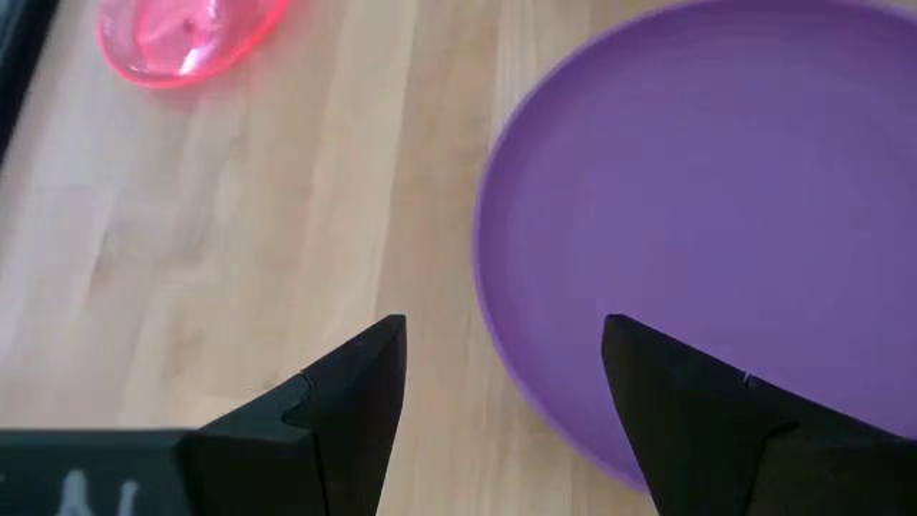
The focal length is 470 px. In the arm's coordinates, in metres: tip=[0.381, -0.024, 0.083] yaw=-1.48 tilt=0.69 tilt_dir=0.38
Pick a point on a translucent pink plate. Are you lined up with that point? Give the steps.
Translucent pink plate: at (169, 40)
Going straight down, the gripper lands at: (532, 369)
Error right in the picture ~ -0.225 m
Error up in the picture ~ 0.213 m
Picture right, in the arm's axes = (cos(yaw), sin(yaw)) = (cos(-1.48), sin(-1.48)) = (0.091, -0.996)
Picture up, in the arm's axes = (-sin(yaw), cos(yaw)) = (0.996, 0.091)
Move = error right * picture right + error up * picture up = -0.225 * (0.091, -0.996) + 0.213 * (0.996, 0.091) = (0.192, 0.243) m
New position = tip + move = (0.381, -0.024) + (0.192, 0.243) = (0.573, 0.219) m
Distance to move = sqrt(0.192**2 + 0.243**2) = 0.310 m
Lined up (within 0.02 m)? 0.310 >= 0.02, so no
